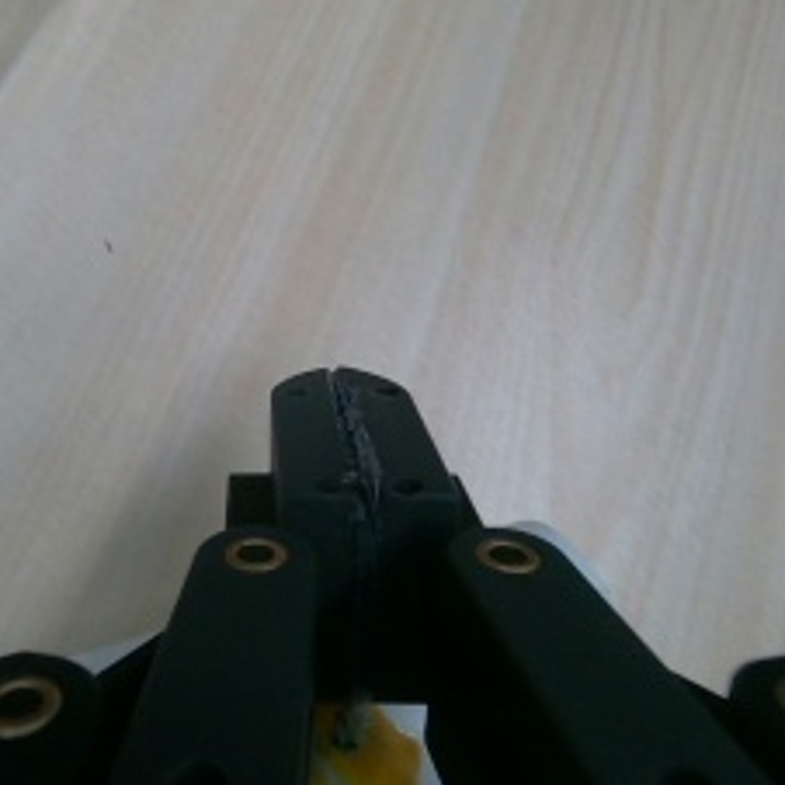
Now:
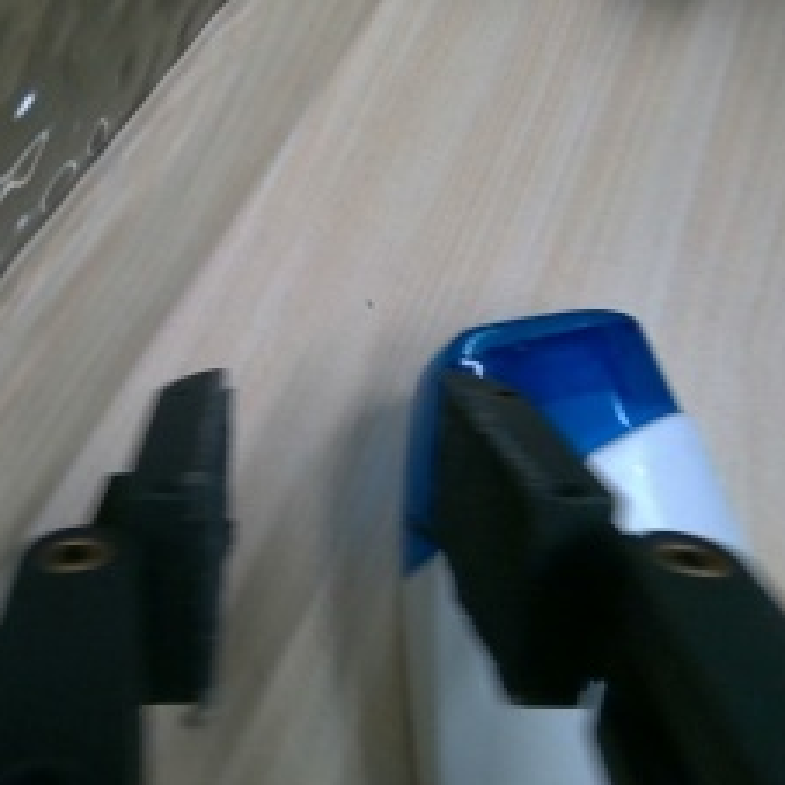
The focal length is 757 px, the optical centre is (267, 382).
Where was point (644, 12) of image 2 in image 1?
out of view
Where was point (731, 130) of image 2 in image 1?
[545, 21]
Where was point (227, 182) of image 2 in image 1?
out of view
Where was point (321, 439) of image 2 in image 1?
[44, 409]
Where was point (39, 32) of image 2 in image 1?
out of view
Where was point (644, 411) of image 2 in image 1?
moved
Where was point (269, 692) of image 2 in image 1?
out of view
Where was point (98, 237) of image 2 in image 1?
out of view
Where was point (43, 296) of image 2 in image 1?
out of view
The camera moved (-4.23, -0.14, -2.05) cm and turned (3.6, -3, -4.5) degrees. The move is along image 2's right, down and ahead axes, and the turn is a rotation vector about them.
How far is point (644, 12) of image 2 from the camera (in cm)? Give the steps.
Match in image 1: out of view, so can't triangulate
Depth ≈ 21.3 cm
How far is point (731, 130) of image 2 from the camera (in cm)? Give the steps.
Match in image 1: (545, 21)
Lens distortion: small
Without the rotation = (545, 21) rotated by (-3.6, 3, 4.5) degrees = (608, 95)
Shift in x = 608 - 731 = -123 px
Pixels from centre = 608 - 267 = 341 px
Depth = (focal length × move right - pixels from centre × move ahead) / shift = (757 × (-4.23) - 341 × (-2.05)) / (-123) = (-3202.11 - (-699.05)) / (-123) = -2503.06 / (-123) = 20.4 cm
